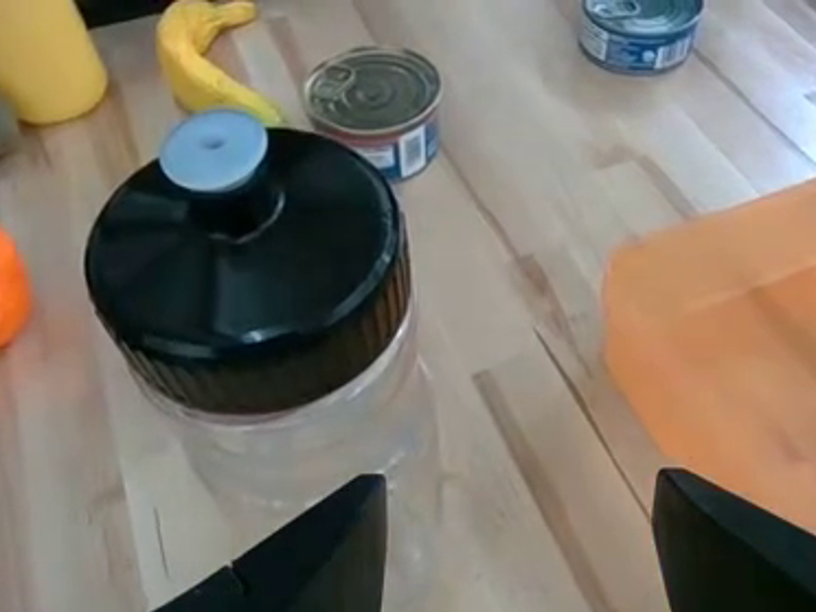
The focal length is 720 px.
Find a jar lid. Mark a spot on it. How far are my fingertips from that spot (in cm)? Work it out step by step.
Where the fingertips would meet: at (537, 509), depth ≈ 10.9 cm
Jar lid: at (248, 288), depth ≈ 13.4 cm
Ahead = object depth - fingertip depth = 13.4 - 10.9 = 2.5 cm
Right of the fingertips ≈ -5.2 cm
Down from the fingertips ≈ -3.7 cm
Straight-line distance = sqrt(ahead^2 + right^2 + down^2) = sqrt(2.5^2 + (-5.2)^2 + (-3.7)^2) = 6.9 cm
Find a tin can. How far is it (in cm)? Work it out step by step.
Position in the image: (371, 91)
Opposite edges: (323, 62), (438, 139)
Apparent size = sqrt((438 - 323)^2 + (139 - 62)^2) = 138 px
Actual size ≈ 8.9 cm
Depth = focal length * actual size / apparent size = 720 * 8.9 / 138 = 46.4 cm
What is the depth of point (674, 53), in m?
0.502
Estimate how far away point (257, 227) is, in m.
0.137
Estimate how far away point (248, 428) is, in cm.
15.1
